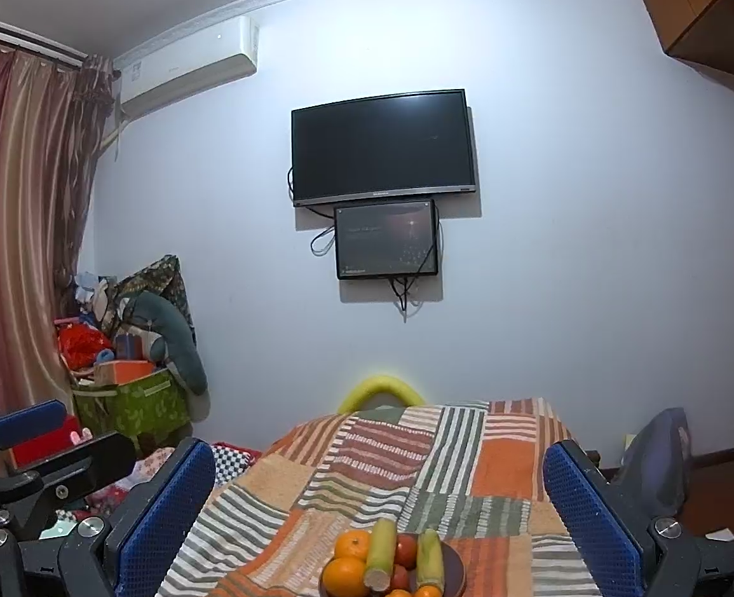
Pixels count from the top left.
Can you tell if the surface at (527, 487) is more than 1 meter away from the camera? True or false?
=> false
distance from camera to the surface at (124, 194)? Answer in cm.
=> 182.1 centimeters
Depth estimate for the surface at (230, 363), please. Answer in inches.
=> 68.2 inches
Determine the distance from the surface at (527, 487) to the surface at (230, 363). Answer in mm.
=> 1460 millimeters
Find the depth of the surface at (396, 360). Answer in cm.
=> 156.8 centimeters
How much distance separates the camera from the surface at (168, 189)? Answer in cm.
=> 175.1 centimeters
